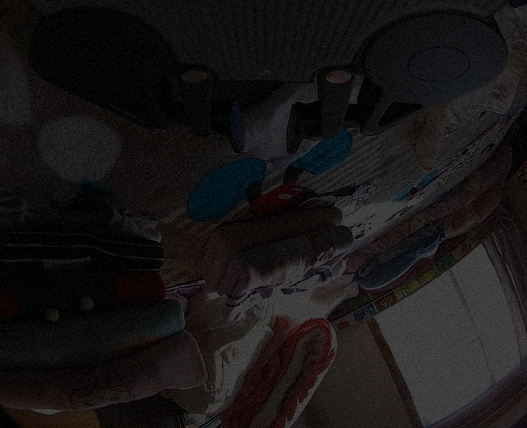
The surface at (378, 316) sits 5.1 feet from the camera.
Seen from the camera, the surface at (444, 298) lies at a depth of 4.6 feet.
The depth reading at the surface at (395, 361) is 4.5 feet.
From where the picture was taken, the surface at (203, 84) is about 0.2 feet away.
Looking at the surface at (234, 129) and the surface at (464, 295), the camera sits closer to the surface at (234, 129).
